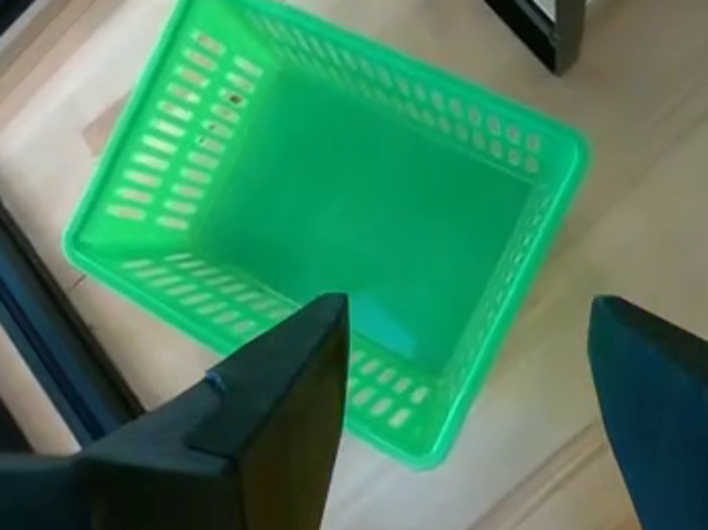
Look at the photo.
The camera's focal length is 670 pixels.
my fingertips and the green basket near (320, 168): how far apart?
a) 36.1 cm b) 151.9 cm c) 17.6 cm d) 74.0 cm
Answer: c
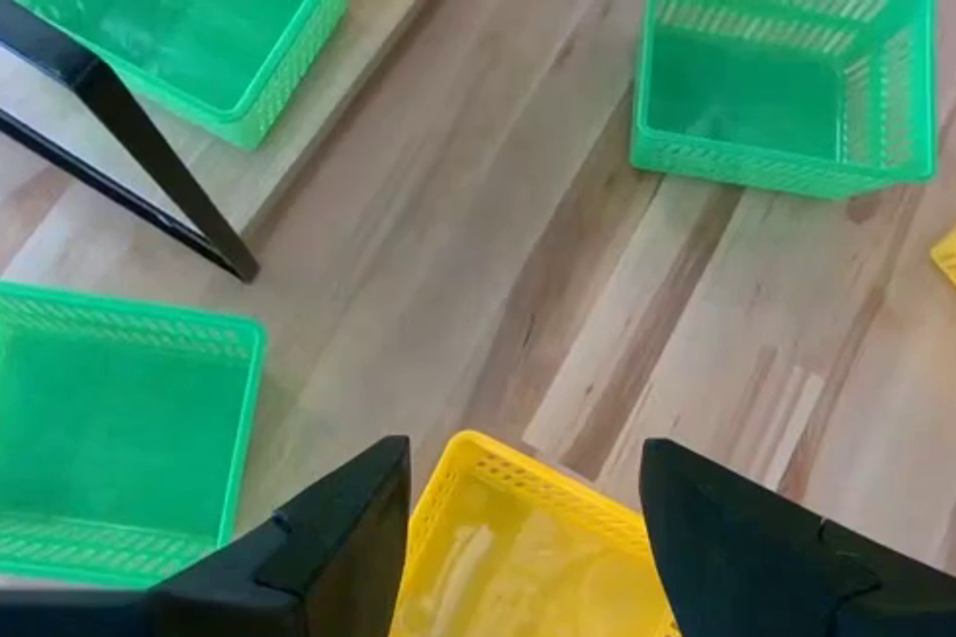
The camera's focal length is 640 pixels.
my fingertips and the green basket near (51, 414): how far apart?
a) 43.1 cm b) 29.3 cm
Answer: b
